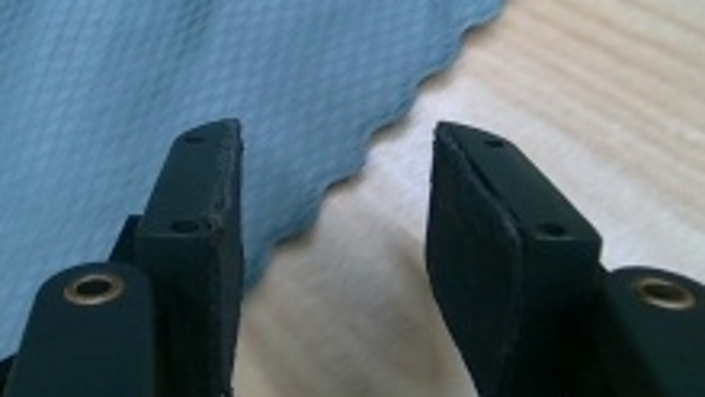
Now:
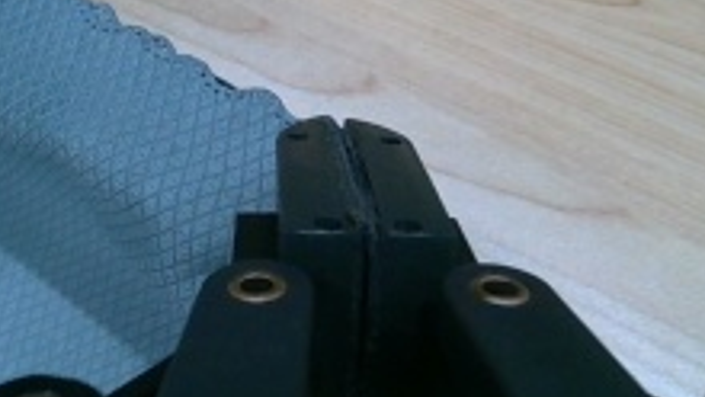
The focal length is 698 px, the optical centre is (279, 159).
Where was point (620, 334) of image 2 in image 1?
out of view
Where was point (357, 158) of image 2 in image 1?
on the gripper
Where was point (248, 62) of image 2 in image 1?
out of view
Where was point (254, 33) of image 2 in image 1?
out of view
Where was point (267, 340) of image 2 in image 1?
on the gripper
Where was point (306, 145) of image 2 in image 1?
on the gripper
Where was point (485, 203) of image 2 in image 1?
out of view
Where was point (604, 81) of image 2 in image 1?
out of view
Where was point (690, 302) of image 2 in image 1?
out of view
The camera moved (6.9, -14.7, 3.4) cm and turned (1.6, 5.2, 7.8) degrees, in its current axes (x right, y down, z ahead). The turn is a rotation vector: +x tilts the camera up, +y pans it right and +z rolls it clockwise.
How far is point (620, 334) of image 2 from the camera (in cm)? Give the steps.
Match in image 1: out of view, so can't triangulate
Depth ≈ 14.5 cm
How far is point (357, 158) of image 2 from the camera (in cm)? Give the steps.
Match in image 1: it moves with the camera, so can't triangulate
Depth ≈ 10.1 cm
